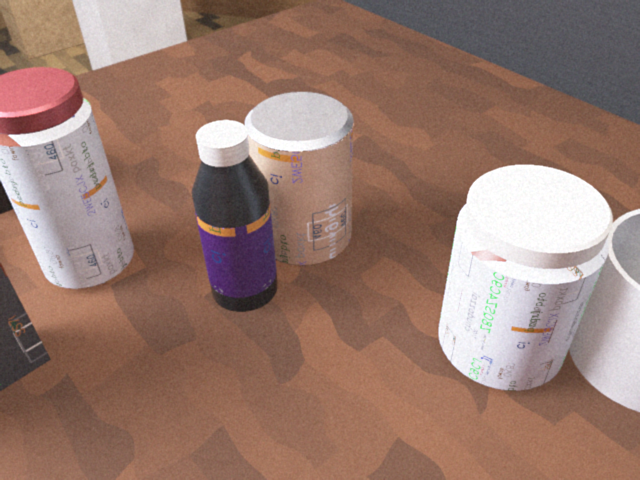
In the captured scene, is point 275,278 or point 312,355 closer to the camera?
point 312,355

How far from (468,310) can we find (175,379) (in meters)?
0.19

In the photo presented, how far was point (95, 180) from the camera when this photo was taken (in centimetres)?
39.2

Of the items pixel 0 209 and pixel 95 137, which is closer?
pixel 95 137

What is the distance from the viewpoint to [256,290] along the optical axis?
1.341 ft

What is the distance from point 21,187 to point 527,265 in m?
0.30

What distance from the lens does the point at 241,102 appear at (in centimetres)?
64.3

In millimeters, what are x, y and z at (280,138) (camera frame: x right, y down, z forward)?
(-25, -65, 383)

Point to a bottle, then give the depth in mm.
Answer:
(234, 219), 363 mm

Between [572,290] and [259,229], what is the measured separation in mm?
186

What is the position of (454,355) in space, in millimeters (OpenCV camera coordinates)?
(83, 72, 370)

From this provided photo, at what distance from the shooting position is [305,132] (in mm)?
388

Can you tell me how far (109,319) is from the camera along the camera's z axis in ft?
1.36

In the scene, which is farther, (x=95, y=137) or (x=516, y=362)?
(x=95, y=137)

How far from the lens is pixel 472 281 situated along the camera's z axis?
32.4cm

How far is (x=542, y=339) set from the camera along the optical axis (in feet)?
1.08

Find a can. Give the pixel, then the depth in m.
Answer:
(305,173), 0.391 m

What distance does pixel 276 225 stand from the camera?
1.400 ft

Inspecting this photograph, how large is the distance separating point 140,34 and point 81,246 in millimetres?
1763
